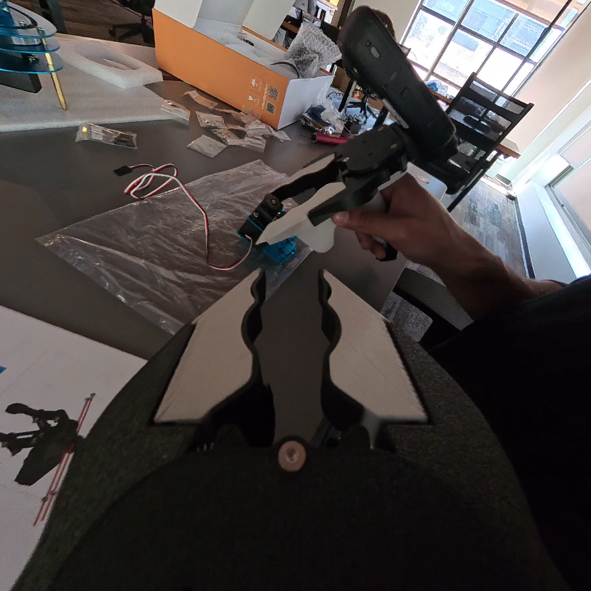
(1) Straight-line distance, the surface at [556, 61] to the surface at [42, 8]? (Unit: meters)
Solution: 6.205
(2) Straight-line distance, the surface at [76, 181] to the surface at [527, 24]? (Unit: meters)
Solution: 6.635
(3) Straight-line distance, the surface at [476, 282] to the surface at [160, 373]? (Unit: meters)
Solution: 0.303
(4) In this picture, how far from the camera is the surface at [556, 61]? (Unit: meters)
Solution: 3.775
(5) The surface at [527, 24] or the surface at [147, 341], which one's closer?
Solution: surface at [147, 341]
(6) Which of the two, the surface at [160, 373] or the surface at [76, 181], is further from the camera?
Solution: surface at [76, 181]
